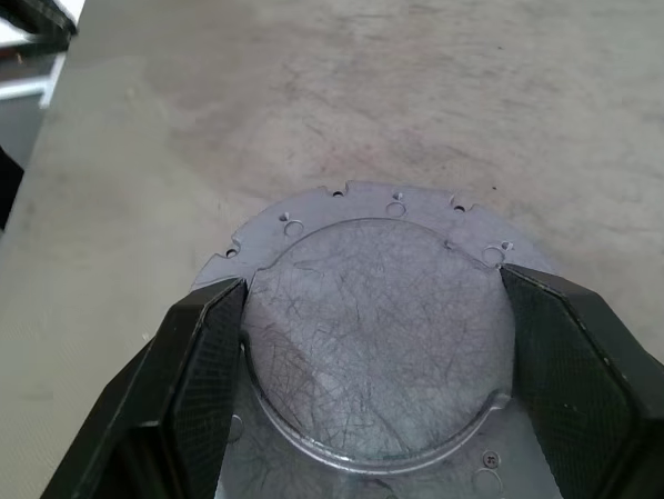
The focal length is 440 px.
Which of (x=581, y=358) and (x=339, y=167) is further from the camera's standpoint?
(x=339, y=167)

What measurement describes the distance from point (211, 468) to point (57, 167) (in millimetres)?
158

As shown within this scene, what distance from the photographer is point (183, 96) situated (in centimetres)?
19.8

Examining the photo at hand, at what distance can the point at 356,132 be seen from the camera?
0.174 m

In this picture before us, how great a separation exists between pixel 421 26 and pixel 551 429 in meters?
0.189

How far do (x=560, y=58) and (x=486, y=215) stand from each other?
0.379 feet

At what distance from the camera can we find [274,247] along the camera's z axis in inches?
4.29

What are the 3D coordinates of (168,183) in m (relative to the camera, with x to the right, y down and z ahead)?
(-0.063, -0.025, 0.169)

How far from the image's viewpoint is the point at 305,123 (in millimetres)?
180

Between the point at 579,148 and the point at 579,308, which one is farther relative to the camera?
the point at 579,148

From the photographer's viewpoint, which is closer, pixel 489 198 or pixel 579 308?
pixel 579 308

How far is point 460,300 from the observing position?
97 mm

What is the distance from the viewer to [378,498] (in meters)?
0.080

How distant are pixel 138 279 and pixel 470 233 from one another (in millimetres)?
106

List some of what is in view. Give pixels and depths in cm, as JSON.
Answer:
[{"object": "lid", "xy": [376, 330], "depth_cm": 9.5}]

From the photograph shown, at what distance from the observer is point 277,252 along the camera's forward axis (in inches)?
4.24

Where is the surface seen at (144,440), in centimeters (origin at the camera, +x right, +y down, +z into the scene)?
(-2.5, 2.5, 5.8)

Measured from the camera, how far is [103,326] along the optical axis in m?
0.135
